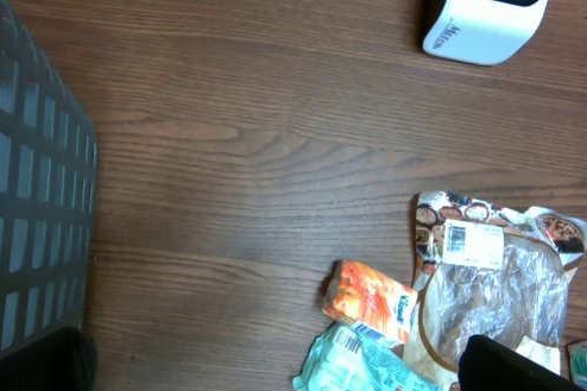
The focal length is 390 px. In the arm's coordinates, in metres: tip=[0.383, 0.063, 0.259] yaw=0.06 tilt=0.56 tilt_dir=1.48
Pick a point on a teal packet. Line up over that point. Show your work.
Teal packet: at (357, 378)
Where the gripper would land: (245, 278)
Offset right in the image ≈ 0.098 m
Offset up in the image ≈ -0.085 m
Image right, in the arm's axes = (cos(yaw), sin(yaw)) = (cos(0.06), sin(0.06)) = (0.998, 0.060)
Image up, in the arm's axes = (-sin(yaw), cos(yaw)) = (-0.060, 0.998)
Move = offset right × image right + offset up × image up = 0.098 × (0.998, 0.060) + (-0.085) × (-0.060, 0.998) = (0.103, -0.079) m
Target = tip + move = (0.383, 0.063) + (0.103, -0.079) = (0.486, -0.016) m
Length of the move = √(0.103² + (-0.079)²) = 0.130 m
Already lined up (within 0.02 m)? 0.130 ≥ 0.02, so no
